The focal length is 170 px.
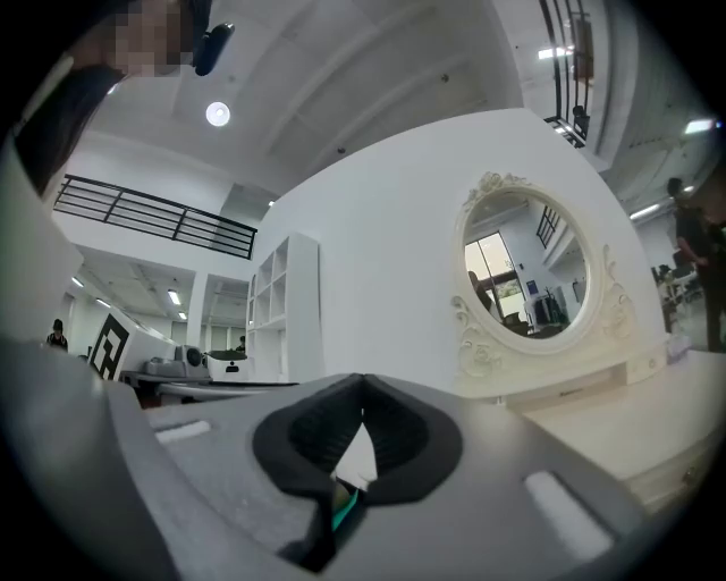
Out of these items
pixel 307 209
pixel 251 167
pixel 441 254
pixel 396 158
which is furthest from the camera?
pixel 251 167

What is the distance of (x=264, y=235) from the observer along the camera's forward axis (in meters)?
2.764

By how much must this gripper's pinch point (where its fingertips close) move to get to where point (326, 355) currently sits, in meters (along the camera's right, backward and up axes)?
(-0.240, -0.969, -0.381)

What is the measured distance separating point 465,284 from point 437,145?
892 millimetres

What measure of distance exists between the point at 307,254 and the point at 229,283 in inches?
108.62

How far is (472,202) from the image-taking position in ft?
1.972

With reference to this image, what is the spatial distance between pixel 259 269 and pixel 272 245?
2.867 ft

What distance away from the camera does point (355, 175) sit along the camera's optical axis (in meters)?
1.291

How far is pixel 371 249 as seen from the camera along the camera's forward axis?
1000 mm

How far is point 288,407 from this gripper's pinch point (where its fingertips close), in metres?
0.053

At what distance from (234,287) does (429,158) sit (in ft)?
13.092

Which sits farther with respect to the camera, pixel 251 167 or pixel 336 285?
pixel 251 167

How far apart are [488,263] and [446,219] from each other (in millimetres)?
282

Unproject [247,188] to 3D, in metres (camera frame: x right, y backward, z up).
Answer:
(-3.294, -3.911, 2.888)

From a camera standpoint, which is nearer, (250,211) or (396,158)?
(396,158)

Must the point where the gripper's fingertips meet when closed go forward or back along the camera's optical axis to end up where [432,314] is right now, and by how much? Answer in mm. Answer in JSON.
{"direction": "forward", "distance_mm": 592}

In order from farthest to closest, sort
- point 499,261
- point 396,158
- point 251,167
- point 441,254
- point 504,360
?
point 251,167
point 396,158
point 441,254
point 499,261
point 504,360

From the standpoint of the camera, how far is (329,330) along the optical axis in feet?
3.611

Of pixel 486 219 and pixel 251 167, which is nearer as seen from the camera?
pixel 486 219

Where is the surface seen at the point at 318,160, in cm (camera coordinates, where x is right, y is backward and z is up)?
(-135.8, -432.8, 389.2)

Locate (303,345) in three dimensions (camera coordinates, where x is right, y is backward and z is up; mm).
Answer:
(-375, -1010, -347)

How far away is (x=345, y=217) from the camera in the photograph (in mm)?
1244

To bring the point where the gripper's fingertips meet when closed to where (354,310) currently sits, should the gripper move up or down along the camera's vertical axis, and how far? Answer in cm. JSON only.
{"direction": "down", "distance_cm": 6.6}

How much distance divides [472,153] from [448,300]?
0.789 metres

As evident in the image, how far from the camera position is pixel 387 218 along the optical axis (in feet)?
3.167

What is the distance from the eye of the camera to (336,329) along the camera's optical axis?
41.93 inches

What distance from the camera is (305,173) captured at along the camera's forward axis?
15.094ft
